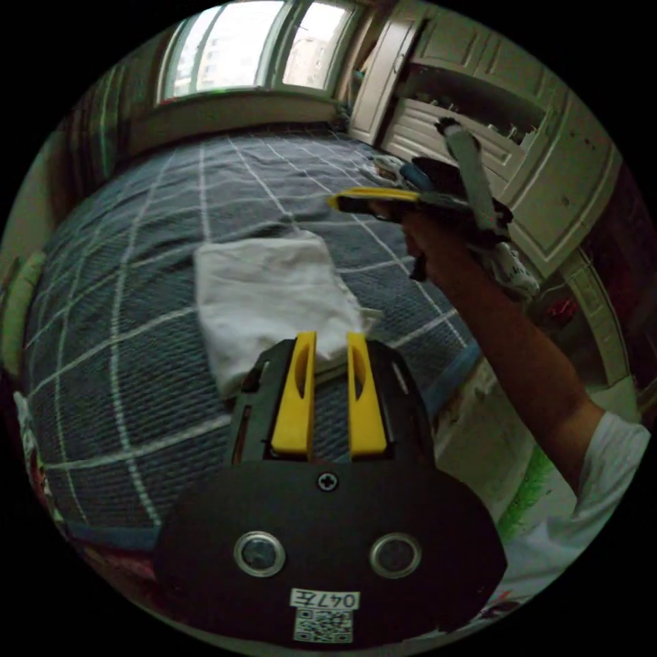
> Please tell me the depth of the surface at (174,332) as seen from the camera. Measure in inches. Just the number.
8.1
> Which has the larger distance to the camera, the surface at (256,209) or the surface at (420,371)?
surface at (256,209)
> hey which is further back, the surface at (243,233) or the surface at (223,192)
surface at (223,192)
> Compared with the surface at (370,181), is the surface at (338,371) farther from the camera? Yes or no?
No
